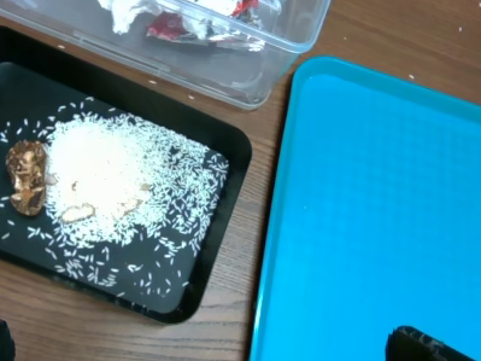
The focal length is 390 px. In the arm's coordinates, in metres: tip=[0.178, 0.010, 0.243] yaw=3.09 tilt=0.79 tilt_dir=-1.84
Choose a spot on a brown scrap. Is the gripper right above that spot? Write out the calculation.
Brown scrap: at (27, 157)
Going straight down, the gripper lands at: (134, 332)
Error right in the image ≈ -0.099 m
Error up in the image ≈ 0.138 m
Image right, in the arm's axes = (cos(yaw), sin(yaw)) = (cos(3.09), sin(3.09)) = (-0.999, 0.052)
Image up, in the arm's axes = (-sin(yaw), cos(yaw)) = (-0.052, -0.999)
Move = error right × image right + error up × image up = -0.099 × (-0.999, 0.052) + 0.138 × (-0.052, -0.999) = (0.092, -0.143) m
Target = tip + move = (0.178, 0.010) + (0.092, -0.143) = (0.270, -0.133) m
Length of the move = √(0.092² + (-0.143)²) = 0.170 m
Lined up (within 0.02 m)? 0.170 ≥ 0.02, so no
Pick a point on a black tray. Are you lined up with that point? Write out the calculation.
Black tray: at (3, 63)
Going straight down, the gripper lands at: (134, 332)
Error right in the image ≈ -0.141 m
Error up in the image ≈ 0.242 m
Image right, in the arm's axes = (cos(yaw), sin(yaw)) = (cos(3.09), sin(3.09)) = (-0.999, 0.052)
Image up, in the arm's axes = (-sin(yaw), cos(yaw)) = (-0.052, -0.999)
Move = error right × image right + error up × image up = -0.141 × (-0.999, 0.052) + 0.242 × (-0.052, -0.999) = (0.128, -0.249) m
Target = tip + move = (0.178, 0.010) + (0.128, -0.249) = (0.306, -0.239) m
Length of the move = √(0.128² + (-0.249)²) = 0.280 m
Lined up (within 0.02 m)? 0.280 ≥ 0.02, so no
